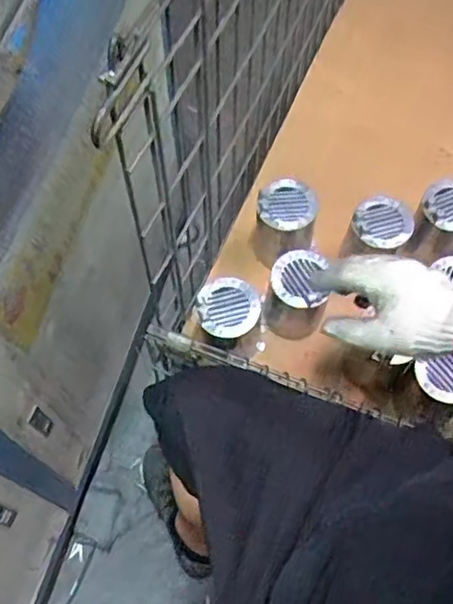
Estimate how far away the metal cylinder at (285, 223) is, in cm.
89.4
